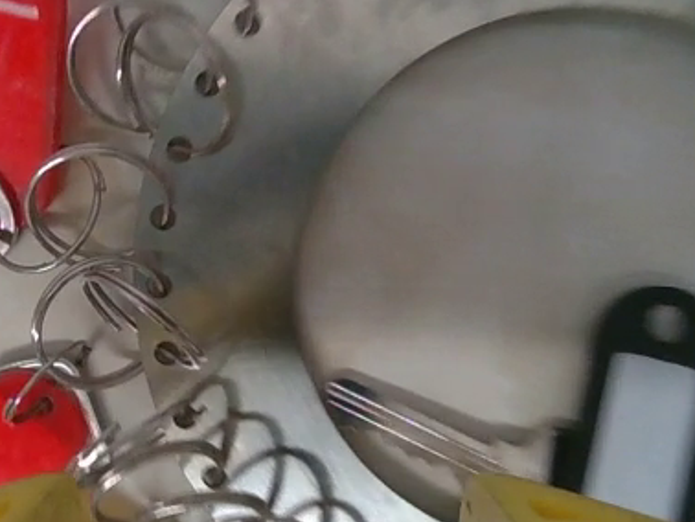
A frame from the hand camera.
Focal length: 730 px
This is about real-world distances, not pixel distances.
[INFO] point (140, 124)–point (569, 223) distance: 7.3 cm
[INFO] lens-to-point (54, 519) distance: 8.2 cm
[INFO] estimated depth of point (81, 19): 11.7 cm
[INFO] point (54, 519) → point (311, 8) length: 8.5 cm
[INFO] point (311, 8) camera distance: 11.8 cm
[INFO] point (569, 223) depth estimate: 12.3 cm
[INFO] point (140, 124) z distance from camera: 11.8 cm
